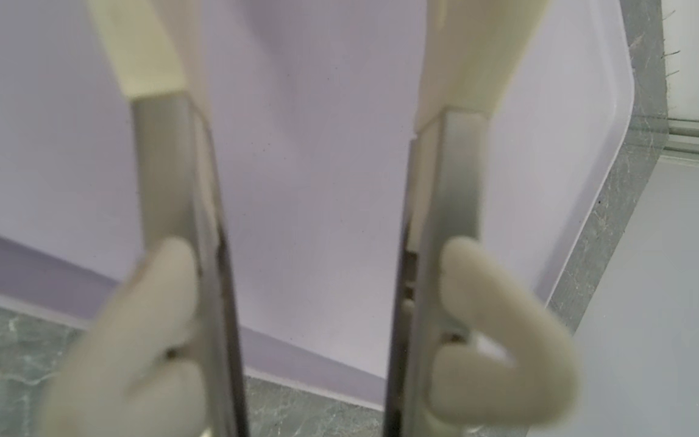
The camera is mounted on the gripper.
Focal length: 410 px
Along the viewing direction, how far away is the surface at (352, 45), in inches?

Looks like 6.1 inches.

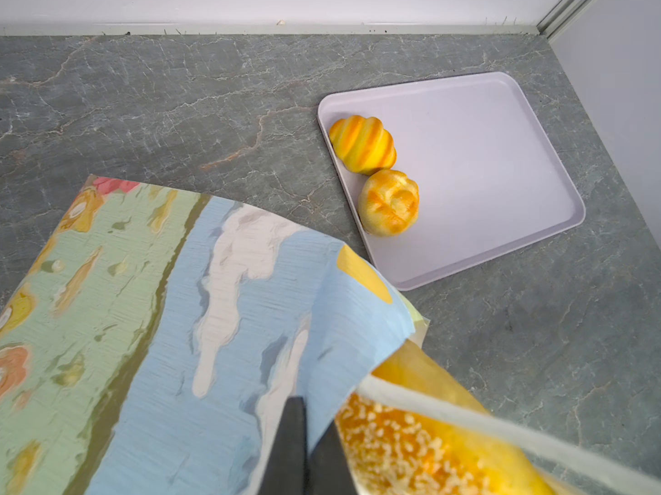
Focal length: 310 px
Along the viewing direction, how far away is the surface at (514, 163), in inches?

Looks like 20.2 inches.

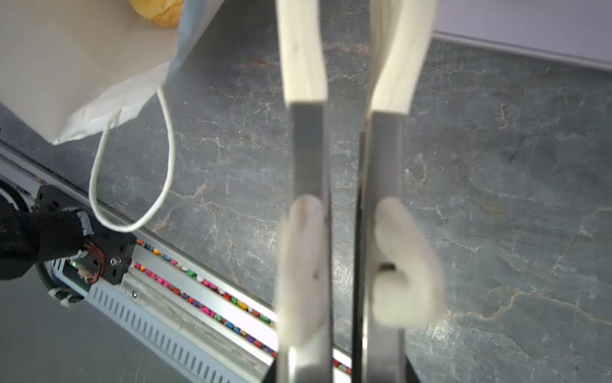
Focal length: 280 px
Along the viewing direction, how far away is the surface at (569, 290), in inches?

Looks like 9.2 inches.

